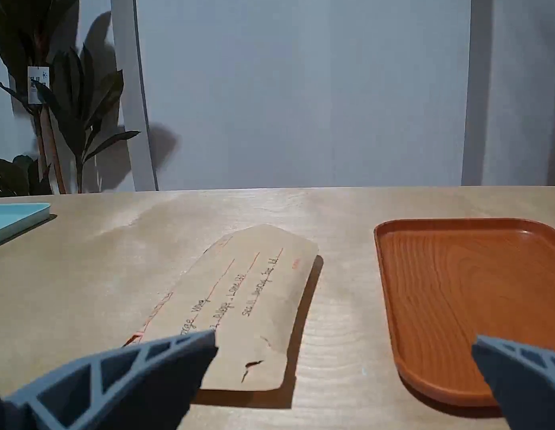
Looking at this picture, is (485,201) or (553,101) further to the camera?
(553,101)

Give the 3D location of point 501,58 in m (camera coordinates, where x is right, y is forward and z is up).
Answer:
(0.903, 1.443, 0.658)

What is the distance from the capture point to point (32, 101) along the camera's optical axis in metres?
1.334

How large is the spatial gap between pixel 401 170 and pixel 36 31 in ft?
4.508

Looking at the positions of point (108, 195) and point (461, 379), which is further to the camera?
point (108, 195)

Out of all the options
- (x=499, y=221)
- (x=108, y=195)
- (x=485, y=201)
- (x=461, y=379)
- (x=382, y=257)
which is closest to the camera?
(x=461, y=379)

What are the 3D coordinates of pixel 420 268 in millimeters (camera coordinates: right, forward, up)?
(110, 292, -42)

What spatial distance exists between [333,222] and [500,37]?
1502mm

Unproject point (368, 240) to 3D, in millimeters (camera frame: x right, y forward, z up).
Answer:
(84, 362, -24)

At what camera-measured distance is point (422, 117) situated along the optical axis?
1.375m

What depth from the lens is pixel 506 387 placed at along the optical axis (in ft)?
0.274

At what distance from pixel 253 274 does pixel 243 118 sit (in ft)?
4.830

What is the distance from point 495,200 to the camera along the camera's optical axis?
456 mm

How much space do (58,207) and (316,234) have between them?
39.2cm

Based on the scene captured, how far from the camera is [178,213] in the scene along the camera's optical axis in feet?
1.593

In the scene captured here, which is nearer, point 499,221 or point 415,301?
point 415,301

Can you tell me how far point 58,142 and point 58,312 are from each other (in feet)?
4.813

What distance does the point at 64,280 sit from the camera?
334 mm

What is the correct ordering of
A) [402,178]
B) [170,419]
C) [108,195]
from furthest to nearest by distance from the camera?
[402,178] > [108,195] > [170,419]

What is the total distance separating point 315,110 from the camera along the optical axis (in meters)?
1.608

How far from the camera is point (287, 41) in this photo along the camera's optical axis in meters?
1.545

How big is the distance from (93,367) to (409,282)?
0.233m

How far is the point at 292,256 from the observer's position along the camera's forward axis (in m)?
0.291
